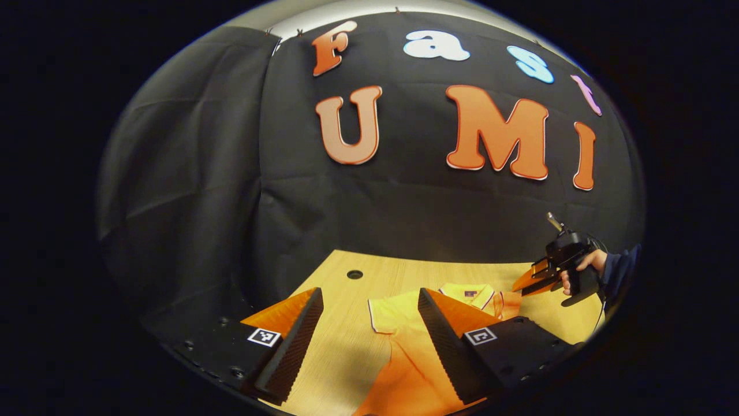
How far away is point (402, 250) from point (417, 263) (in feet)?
0.27

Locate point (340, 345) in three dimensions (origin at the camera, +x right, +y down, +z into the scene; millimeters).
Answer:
(-66, 345, 312)

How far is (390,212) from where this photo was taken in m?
0.63

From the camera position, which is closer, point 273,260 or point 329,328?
point 329,328

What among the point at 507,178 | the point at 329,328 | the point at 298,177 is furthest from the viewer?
the point at 298,177

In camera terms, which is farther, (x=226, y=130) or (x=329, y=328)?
(x=226, y=130)

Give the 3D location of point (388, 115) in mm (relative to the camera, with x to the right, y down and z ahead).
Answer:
(59, -338, 499)

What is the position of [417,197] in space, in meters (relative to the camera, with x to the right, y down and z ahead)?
(0.155, -0.055, 0.590)

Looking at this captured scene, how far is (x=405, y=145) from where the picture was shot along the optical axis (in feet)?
1.74

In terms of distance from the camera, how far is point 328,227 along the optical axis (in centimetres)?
71.8

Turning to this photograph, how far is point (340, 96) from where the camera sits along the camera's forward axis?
0.51 m

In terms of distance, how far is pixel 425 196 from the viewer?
1.907 ft

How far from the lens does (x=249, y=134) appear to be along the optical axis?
0.59 m

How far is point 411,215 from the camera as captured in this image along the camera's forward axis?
24.46 inches

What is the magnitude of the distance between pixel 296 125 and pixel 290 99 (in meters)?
0.14

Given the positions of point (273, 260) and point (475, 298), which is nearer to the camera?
point (475, 298)

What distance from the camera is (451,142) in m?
0.49

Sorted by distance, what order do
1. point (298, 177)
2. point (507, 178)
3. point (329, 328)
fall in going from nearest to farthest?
point (329, 328)
point (507, 178)
point (298, 177)

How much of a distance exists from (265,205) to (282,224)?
0.12 m

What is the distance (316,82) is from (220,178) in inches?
21.58

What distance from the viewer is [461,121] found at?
44.4 cm

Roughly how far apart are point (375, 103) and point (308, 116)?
26.4 cm

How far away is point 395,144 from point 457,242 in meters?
0.45
